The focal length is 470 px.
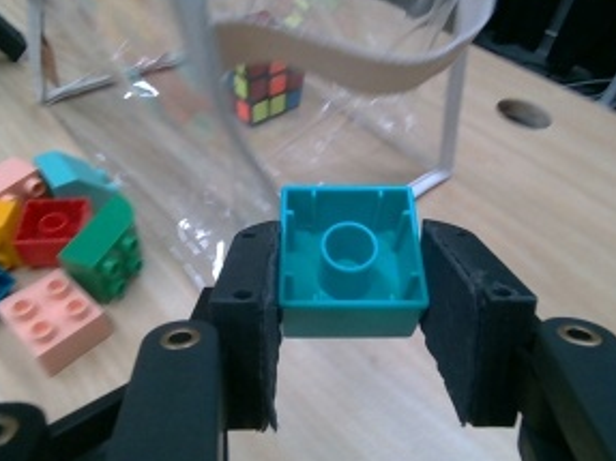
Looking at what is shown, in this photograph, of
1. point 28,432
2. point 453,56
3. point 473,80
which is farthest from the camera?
point 473,80

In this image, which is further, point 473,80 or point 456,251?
point 473,80

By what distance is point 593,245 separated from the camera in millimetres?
308

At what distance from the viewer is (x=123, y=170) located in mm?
308

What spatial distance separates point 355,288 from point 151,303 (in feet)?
0.569

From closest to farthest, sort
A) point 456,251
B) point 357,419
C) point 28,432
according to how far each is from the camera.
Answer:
point 28,432
point 456,251
point 357,419

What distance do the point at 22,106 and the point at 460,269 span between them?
1.218 ft

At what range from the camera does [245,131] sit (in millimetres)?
353

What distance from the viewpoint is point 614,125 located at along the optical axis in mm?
424

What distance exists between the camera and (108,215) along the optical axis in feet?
0.776

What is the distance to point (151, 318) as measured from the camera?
236mm

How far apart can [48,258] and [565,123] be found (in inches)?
16.56

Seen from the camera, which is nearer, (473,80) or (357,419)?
(357,419)

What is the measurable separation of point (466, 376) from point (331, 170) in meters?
0.265

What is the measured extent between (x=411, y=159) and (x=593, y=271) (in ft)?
0.468

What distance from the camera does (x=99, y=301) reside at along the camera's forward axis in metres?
0.236

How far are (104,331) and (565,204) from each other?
0.312 m

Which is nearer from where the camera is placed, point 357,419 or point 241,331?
point 241,331

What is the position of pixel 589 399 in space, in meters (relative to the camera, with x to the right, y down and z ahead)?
(0.033, 0.020, 0.055)

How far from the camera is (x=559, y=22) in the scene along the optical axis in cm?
196.5

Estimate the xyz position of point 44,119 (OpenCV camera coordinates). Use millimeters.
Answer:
(-192, -81, 338)

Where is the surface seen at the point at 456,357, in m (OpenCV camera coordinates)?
(0.025, 0.022, 0.080)

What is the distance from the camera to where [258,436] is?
0.202m
